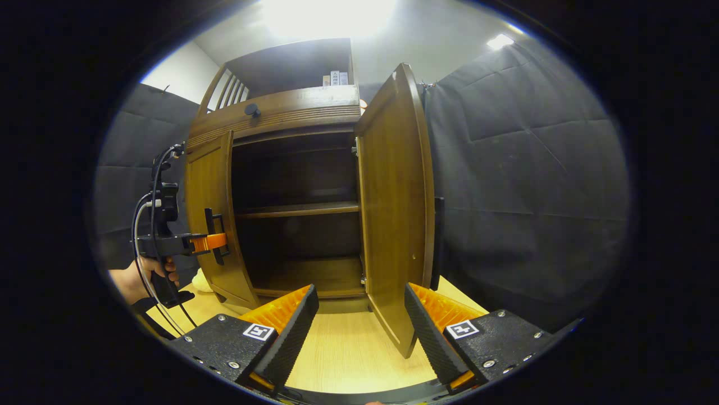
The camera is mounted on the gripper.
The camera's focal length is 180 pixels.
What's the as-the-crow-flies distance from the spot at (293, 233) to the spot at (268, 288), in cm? 32.5
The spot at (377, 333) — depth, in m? 0.372
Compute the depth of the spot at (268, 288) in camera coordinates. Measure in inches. 18.6
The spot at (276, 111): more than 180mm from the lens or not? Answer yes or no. yes
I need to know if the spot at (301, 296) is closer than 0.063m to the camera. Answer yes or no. no
